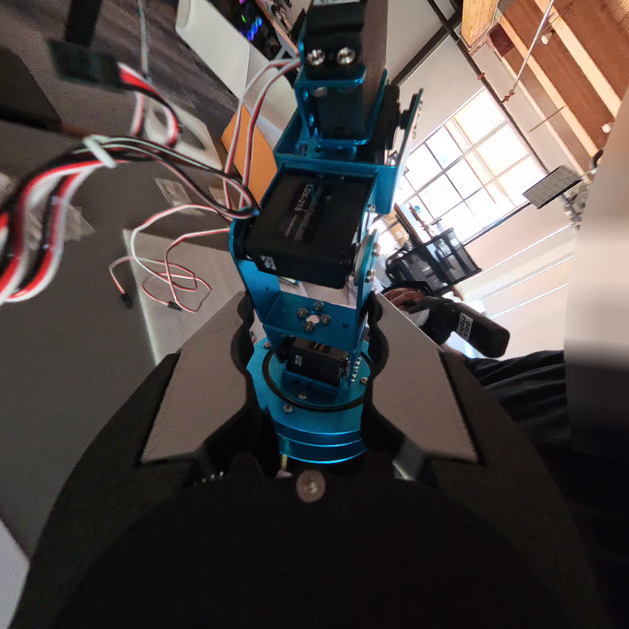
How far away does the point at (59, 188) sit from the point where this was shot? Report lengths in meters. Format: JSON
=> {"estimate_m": 0.095}
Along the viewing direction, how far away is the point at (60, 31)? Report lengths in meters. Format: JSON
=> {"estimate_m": 1.360}
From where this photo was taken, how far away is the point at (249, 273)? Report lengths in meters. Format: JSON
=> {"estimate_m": 0.113}
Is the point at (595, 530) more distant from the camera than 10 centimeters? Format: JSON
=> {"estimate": true}
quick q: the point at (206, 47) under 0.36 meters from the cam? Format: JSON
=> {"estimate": false}
